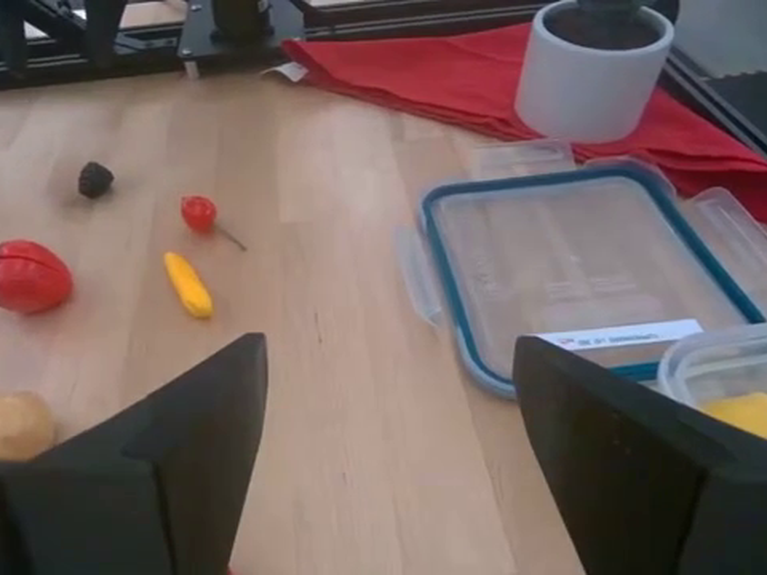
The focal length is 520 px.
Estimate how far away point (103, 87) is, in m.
0.526
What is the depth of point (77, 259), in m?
0.364
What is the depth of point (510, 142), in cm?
40.1
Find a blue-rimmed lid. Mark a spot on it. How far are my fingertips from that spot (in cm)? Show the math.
Where the fingertips would meet: at (390, 373), depth: about 10.9 cm
Blue-rimmed lid: at (577, 264), depth: about 32.5 cm
Ahead = object depth - fingertip depth = 32.5 - 10.9 = 21.6 cm
Right of the fingertips: about 13.9 cm
Down from the fingertips: about -3.2 cm
Straight-line distance = sqrt(ahead^2 + right^2 + down^2) = sqrt(21.6^2 + 13.9^2 + (-3.2)^2) = 25.9 cm
